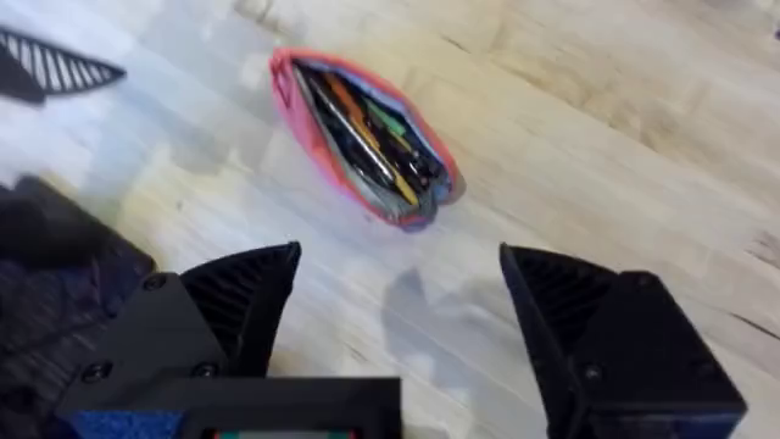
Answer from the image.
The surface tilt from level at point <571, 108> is 0 deg.
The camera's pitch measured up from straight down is 9 deg.
